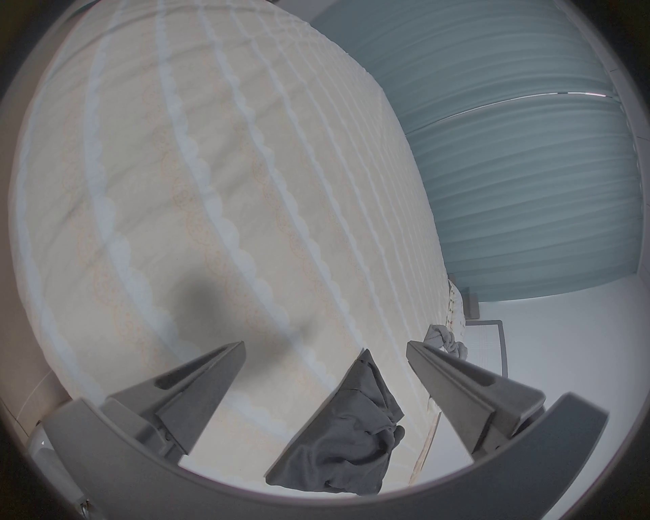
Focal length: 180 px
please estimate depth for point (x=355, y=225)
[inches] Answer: 10.7
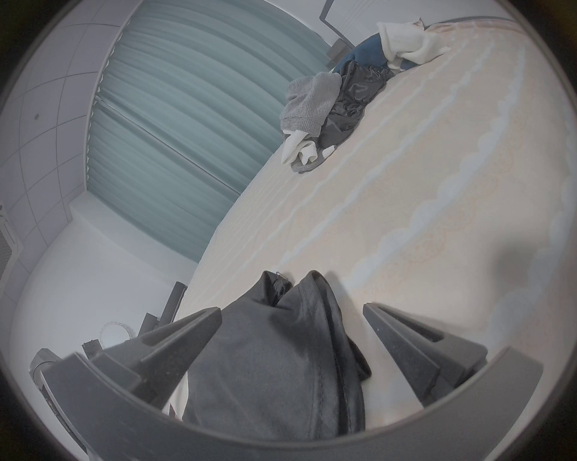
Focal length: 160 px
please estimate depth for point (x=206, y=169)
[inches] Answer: 58.9
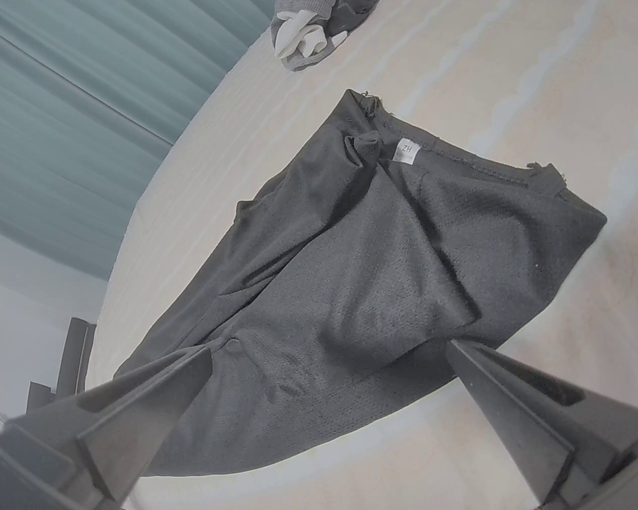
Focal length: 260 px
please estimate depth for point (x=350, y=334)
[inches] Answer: 5.1
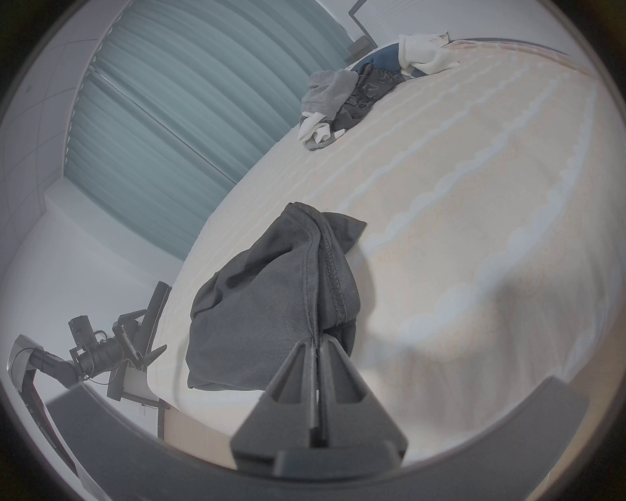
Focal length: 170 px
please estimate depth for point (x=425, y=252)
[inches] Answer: 4.0
